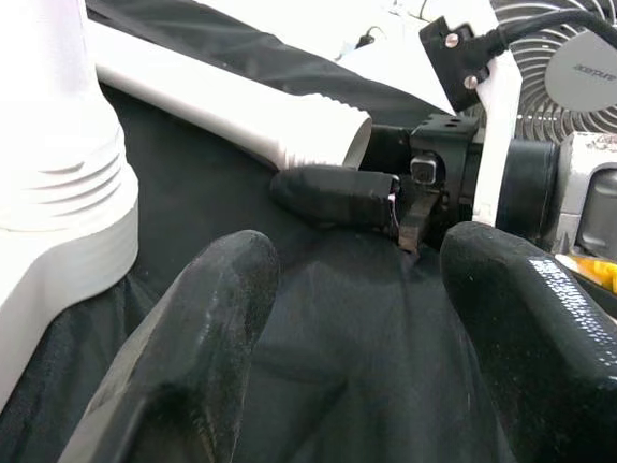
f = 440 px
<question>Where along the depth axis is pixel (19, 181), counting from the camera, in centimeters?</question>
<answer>12.1</answer>
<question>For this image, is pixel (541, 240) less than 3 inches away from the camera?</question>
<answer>No</answer>
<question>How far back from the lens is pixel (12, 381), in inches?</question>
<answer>4.9</answer>
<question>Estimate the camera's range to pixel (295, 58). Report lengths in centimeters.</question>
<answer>34.7</answer>
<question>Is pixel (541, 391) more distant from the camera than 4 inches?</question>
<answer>No</answer>
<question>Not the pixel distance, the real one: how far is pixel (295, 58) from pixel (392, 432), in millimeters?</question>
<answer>293</answer>
